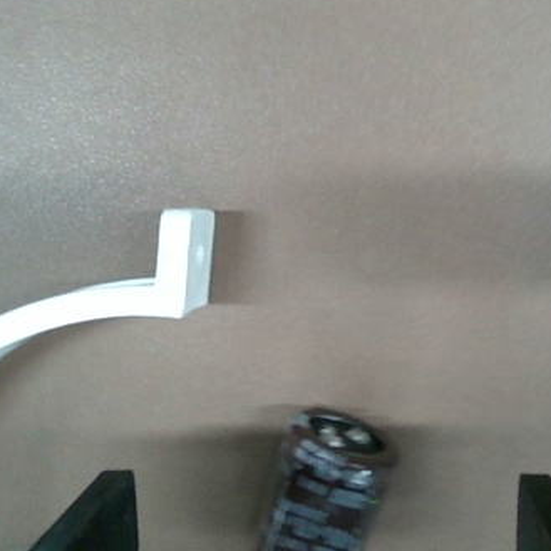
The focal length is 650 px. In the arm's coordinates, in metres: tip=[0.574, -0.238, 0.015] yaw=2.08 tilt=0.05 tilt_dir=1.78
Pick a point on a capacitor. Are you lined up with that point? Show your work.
Capacitor: pixel (337, 461)
Going straight down, the gripper lands at: (326, 508)
Offset right in the image ≈ 0.004 m
Offset up in the image ≈ 0.015 m
Image right, in the arm's axes = (cos(yaw), sin(yaw)) = (cos(2.08), sin(2.08)) = (-0.487, 0.873)
Image up, in the arm's axes = (-sin(yaw), cos(yaw)) = (-0.873, -0.487)
Move = offset right × image right + offset up × image up = 0.004 × (-0.487, 0.873) + 0.015 × (-0.873, -0.487) = (-0.015, -0.004) m
Goal = tip + move = (0.574, -0.238) + (-0.015, -0.004) = (0.559, -0.242) m
Distance to move = √((-0.015)² + (-0.004)²) = 0.016 m
Lined up (within 0.02 m)? 0.016 < 0.02, so yes
